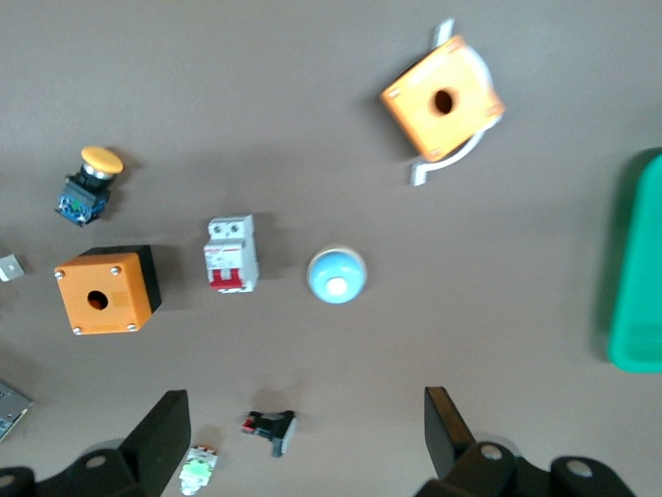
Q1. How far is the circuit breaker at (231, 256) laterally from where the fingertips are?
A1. Left 3.4 in.

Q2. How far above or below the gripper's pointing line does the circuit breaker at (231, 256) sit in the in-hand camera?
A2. Up 1.1 in.

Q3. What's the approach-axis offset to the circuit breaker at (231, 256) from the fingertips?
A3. 9.2 in.

